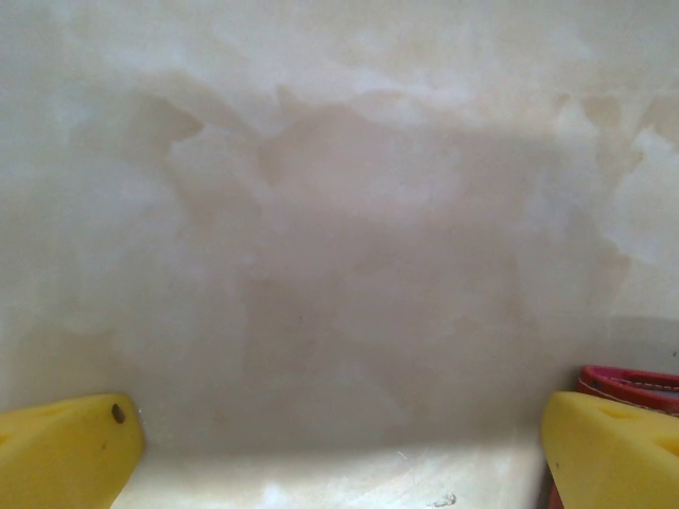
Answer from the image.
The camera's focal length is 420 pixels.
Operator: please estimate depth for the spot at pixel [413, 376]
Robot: 0.090 metres.
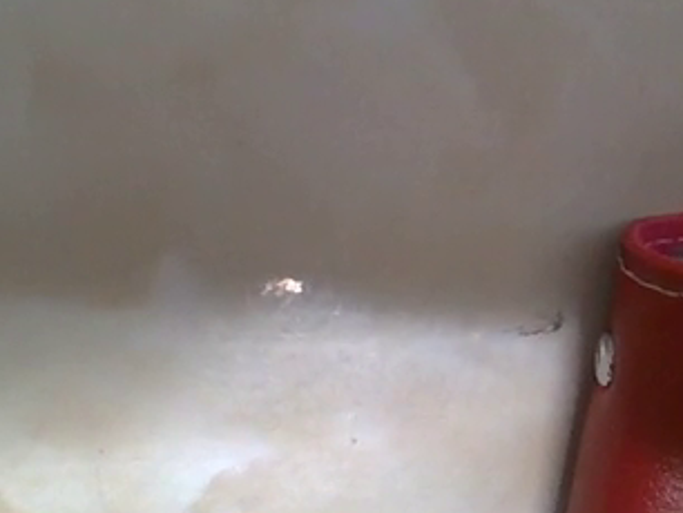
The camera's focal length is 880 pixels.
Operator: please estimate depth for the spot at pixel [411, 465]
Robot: 0.108 metres.
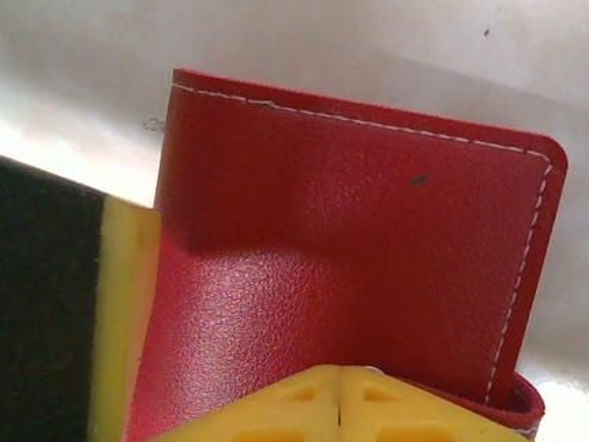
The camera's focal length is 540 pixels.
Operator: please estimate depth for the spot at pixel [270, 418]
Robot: 0.074 metres.
